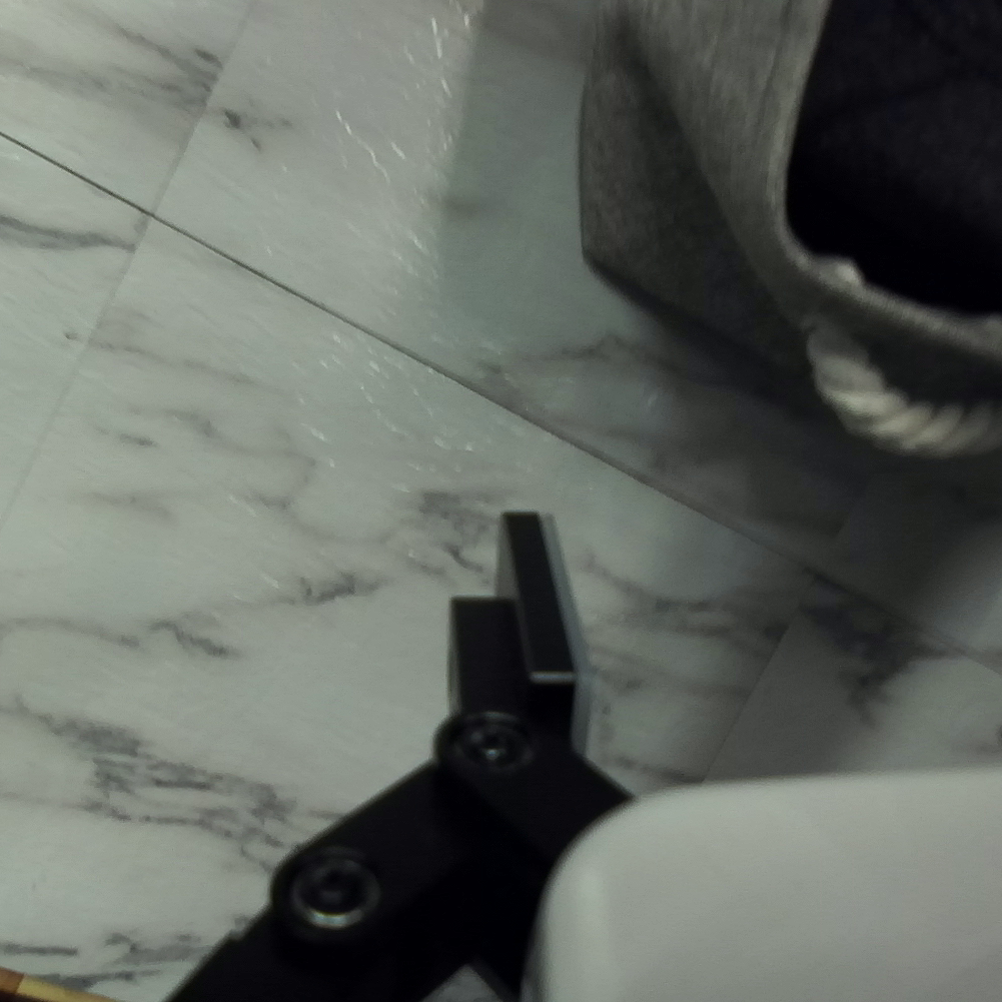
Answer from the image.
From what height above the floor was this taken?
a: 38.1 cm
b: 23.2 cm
a
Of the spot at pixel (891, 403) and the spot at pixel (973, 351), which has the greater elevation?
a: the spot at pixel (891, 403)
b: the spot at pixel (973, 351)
b
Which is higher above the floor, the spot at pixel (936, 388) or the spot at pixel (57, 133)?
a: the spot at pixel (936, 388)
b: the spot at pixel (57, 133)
a
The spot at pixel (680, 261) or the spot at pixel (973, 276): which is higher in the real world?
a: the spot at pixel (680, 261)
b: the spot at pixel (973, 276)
b
